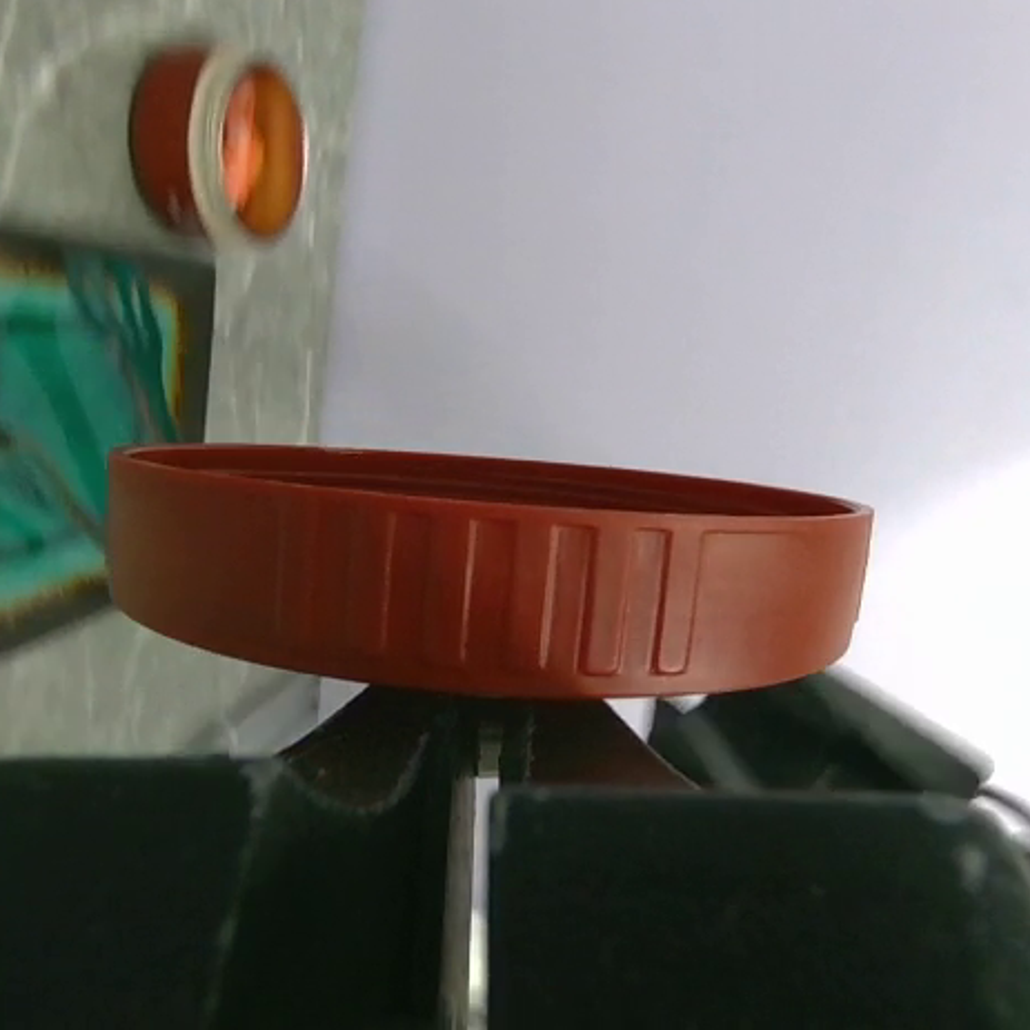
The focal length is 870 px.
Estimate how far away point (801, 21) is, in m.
0.739
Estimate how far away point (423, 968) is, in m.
0.065
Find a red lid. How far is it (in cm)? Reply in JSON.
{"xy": [385, 568], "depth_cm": 8.4}
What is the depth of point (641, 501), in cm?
17.6
